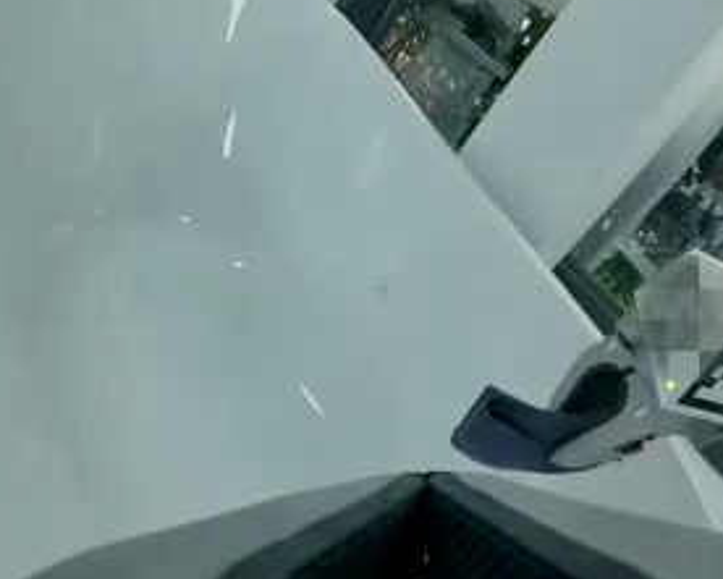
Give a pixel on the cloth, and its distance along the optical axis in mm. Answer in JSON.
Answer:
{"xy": [504, 423], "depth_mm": 314}

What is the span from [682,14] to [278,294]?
771 millimetres

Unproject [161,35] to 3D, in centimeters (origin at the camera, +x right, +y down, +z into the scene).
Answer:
(-39.0, -47.0, 64.9)

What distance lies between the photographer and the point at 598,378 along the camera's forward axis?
28.6 cm

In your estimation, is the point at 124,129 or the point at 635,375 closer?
the point at 635,375

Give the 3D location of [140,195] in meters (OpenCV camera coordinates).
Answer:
(-0.429, -0.179, 0.724)

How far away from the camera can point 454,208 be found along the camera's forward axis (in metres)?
0.546

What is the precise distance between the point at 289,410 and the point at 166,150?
21.19 inches

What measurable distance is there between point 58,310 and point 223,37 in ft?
1.888

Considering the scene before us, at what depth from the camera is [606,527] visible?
64mm

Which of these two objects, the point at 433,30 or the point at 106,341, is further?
the point at 433,30

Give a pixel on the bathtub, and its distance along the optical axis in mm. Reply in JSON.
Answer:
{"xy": [116, 279], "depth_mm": 638}

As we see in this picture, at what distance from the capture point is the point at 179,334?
0.630 m

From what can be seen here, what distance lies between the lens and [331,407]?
2.049 feet

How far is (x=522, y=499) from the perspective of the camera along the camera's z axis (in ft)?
0.268

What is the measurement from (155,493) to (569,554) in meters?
0.529

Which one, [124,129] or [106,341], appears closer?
[106,341]

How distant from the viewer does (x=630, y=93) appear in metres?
0.423

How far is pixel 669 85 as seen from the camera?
0.385m
